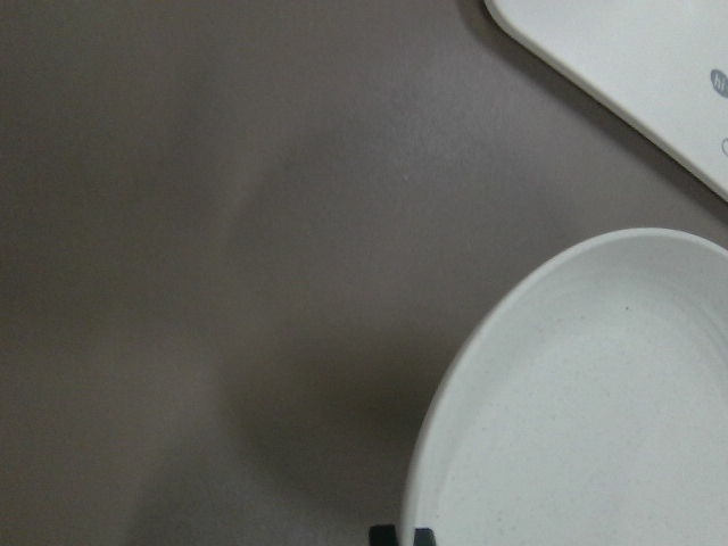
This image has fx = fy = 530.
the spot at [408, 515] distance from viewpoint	15 cm
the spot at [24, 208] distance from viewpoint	19 cm
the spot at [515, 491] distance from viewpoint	17 cm
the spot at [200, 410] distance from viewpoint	21 cm
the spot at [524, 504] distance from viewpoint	17 cm
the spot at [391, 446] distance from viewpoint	25 cm
